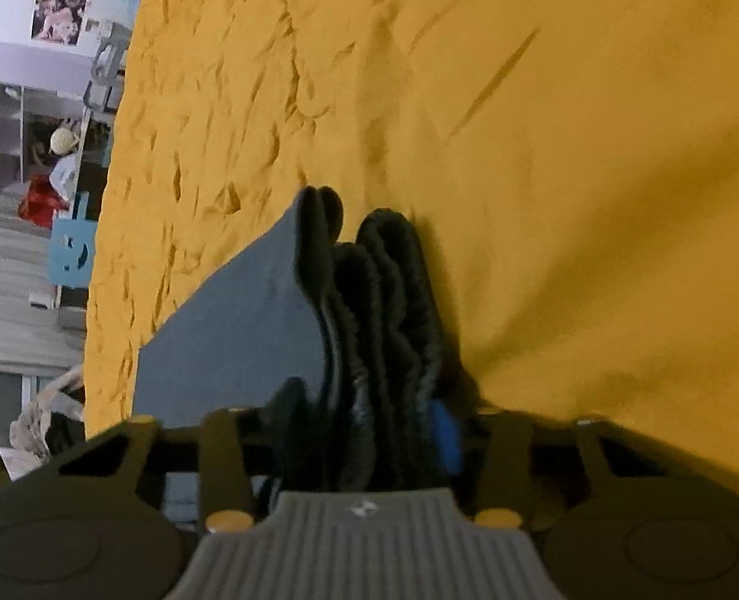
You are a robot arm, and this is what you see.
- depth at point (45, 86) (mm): 1781
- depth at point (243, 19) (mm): 473
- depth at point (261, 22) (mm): 409
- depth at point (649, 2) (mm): 97
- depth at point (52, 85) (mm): 1809
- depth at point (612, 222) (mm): 108
